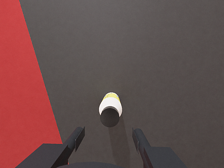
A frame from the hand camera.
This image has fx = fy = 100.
the point at (78, 12) to the bottle at pixel (110, 111) dist ... 0.291 m
the bottle at pixel (110, 111)/the point at (122, 151) closer to camera ... The bottle at pixel (110, 111)
range to the point at (78, 12) ... 0.279 m
